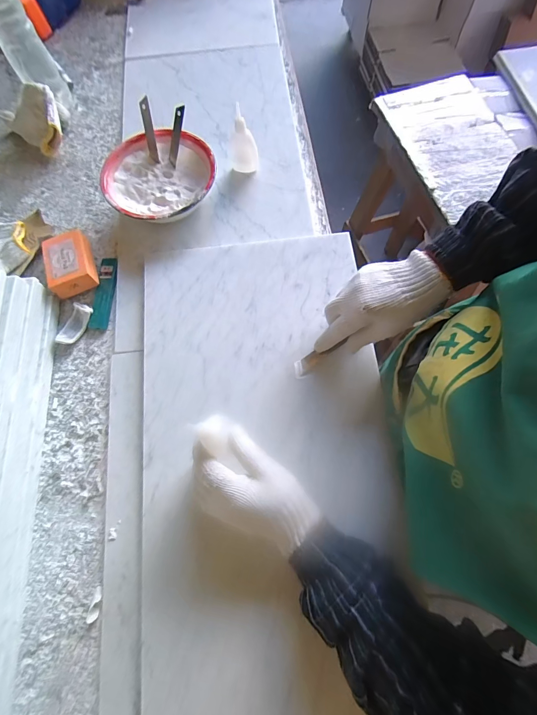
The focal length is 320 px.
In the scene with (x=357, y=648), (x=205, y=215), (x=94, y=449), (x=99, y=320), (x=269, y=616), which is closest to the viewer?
(x=357, y=648)

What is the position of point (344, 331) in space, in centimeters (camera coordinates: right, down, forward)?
(8.5, -2.9, 36.2)

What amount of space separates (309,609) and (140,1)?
111.4 centimetres

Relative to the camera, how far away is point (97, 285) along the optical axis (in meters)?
0.48

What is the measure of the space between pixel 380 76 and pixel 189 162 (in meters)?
1.54

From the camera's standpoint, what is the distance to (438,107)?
0.81 meters

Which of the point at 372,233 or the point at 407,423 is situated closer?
the point at 407,423

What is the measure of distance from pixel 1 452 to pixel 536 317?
509 millimetres

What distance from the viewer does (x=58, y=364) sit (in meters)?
0.46

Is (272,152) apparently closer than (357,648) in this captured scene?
No

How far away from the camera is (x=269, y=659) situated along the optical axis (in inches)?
12.73

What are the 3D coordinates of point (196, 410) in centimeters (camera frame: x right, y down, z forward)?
(-9.1, 6.8, 40.8)

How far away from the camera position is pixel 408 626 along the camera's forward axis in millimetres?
248

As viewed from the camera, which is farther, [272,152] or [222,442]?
[272,152]

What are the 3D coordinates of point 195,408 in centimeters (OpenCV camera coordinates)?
(-9.3, 6.5, 40.9)

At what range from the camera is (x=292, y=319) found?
441mm

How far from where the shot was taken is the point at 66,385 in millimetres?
447

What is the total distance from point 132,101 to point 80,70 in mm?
160

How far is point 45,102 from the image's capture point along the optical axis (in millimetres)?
552

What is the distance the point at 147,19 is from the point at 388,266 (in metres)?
0.77

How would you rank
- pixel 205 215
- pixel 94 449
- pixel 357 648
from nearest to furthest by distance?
pixel 357 648 → pixel 94 449 → pixel 205 215

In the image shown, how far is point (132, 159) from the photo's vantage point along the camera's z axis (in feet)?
1.71

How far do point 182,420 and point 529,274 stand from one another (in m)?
0.37
